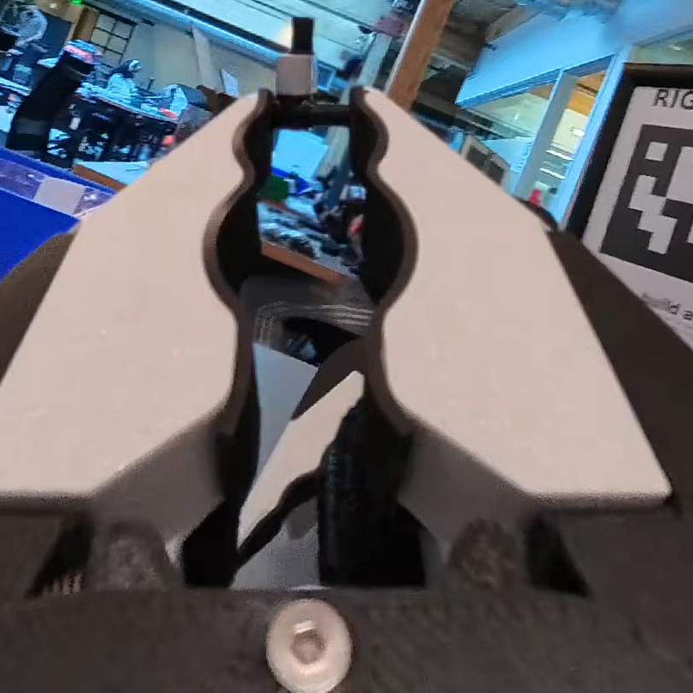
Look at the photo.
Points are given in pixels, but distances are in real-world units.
**Question:** Say how far the point at 35,167 is from the point at 292,482. Reply in plain English.
**Answer:** Looks like 0.554m.

**Question:** closer one? the point at 182,238 / the point at 88,472
Reply in plain English.
**Answer:** The point at 88,472, by the look of it.

**Question:** So how far away from us is the point at 664,141 in this picture? Reply in plain English.
**Answer:** Looks like 0.721m.

**Question:** please estimate depth for the point at 226,195
Reply in plain English.
**Answer:** Around 0.098m.

**Question:** Work out how far the point at 35,167 is from the camera's viewpoint. Reply in plain English.
**Answer:** About 0.685m.

**Question:** What's the depth to the point at 46,383? Reply in plain English.
**Answer:** It's roughly 0.075m from the lens.

